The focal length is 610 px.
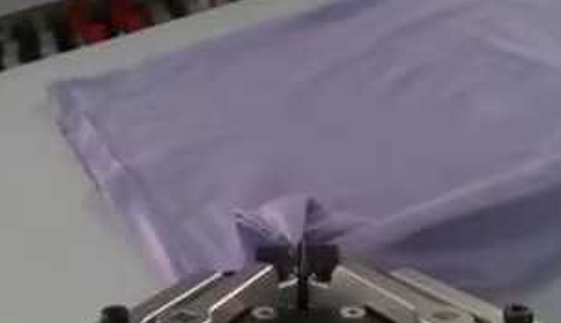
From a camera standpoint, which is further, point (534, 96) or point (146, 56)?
point (146, 56)

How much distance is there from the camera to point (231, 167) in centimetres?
38.0

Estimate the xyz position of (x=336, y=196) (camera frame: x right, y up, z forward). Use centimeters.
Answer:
(3.1, -1.9, 34.5)

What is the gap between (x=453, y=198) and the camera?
30.7cm

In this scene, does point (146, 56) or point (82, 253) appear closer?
point (82, 253)

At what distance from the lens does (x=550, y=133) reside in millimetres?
370

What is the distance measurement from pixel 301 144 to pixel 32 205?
17.3cm

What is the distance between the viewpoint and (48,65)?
0.53 metres

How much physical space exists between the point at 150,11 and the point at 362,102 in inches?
34.49

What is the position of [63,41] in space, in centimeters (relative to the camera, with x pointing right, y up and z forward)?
(-41.5, 22.9, 113.4)

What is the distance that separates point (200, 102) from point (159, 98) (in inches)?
1.37

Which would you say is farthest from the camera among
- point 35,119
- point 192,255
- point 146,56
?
point 146,56

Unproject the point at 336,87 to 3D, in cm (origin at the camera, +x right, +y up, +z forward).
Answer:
(4.1, 5.5, 44.6)

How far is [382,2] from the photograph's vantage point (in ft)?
1.83

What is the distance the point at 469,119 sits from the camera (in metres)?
0.39

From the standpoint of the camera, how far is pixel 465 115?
398mm

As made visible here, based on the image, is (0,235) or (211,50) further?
(211,50)

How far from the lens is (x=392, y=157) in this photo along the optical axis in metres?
0.37

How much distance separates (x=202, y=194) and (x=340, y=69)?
0.550ft

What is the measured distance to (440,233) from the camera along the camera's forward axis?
0.972 feet

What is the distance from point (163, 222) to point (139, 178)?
5.0 centimetres

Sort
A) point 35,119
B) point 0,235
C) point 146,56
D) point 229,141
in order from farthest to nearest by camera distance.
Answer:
point 146,56 > point 35,119 > point 229,141 > point 0,235

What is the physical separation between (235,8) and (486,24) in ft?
0.77
